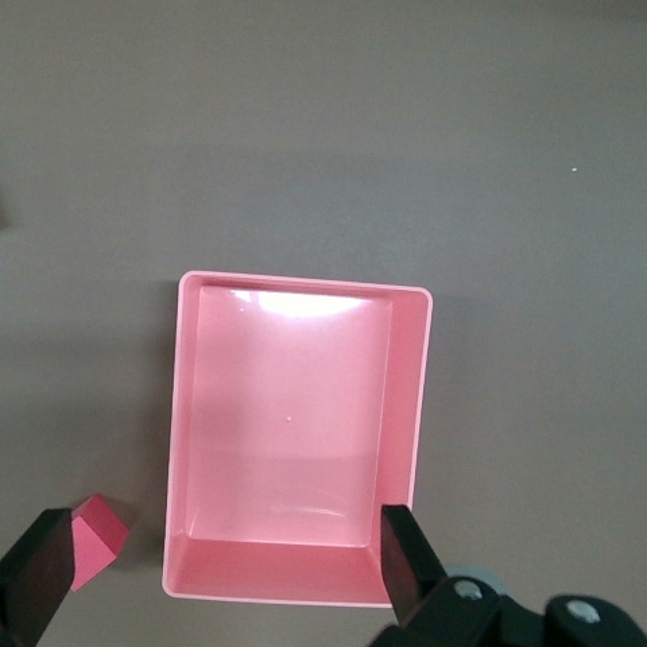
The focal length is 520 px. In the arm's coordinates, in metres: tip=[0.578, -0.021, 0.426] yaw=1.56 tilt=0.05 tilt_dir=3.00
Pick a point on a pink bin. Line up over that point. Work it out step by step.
Pink bin: at (299, 371)
Spot straight below the gripper: (246, 355)
Gap right in the image: about 0.059 m
Gap up in the image: about -0.019 m
Image right, in the arm's axes = (cos(yaw), sin(yaw)) = (cos(1.56), sin(1.56)) = (0.011, 1.000)
Image up, in the arm's axes = (-sin(yaw), cos(yaw)) = (-1.000, 0.011)
Move = gap right * image right + gap up * image up = 0.059 * (0.011, 1.000) + (-0.019) * (-1.000, 0.011) = (0.020, 0.059) m
Target = tip + move = (0.578, -0.021) + (0.020, 0.059) = (0.598, 0.038) m
Length of the move = sqrt(0.020^2 + 0.059^2) = 0.062 m
Lined up before moving (within 0.02 m)? 0.062 >= 0.02, so no
